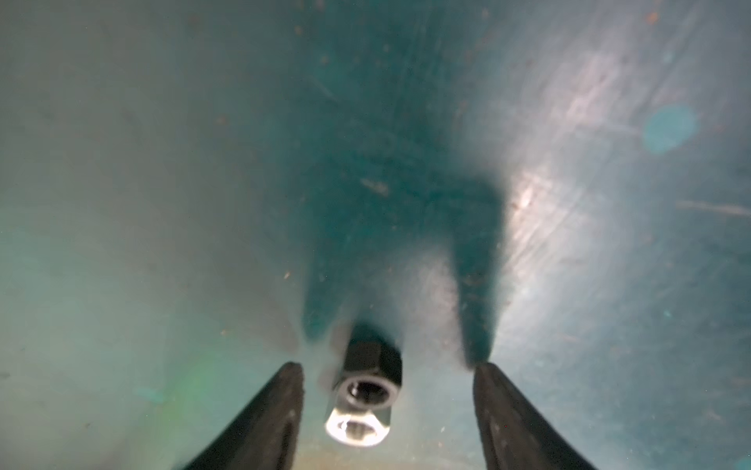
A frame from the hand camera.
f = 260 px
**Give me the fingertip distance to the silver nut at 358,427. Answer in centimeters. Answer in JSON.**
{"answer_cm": 2.4}

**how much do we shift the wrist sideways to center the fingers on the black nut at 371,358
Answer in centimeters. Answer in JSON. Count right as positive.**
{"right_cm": -0.3}

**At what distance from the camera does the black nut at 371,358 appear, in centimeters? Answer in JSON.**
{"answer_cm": 8.9}

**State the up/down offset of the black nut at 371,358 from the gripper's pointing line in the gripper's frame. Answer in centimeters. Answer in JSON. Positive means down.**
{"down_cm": -1.2}

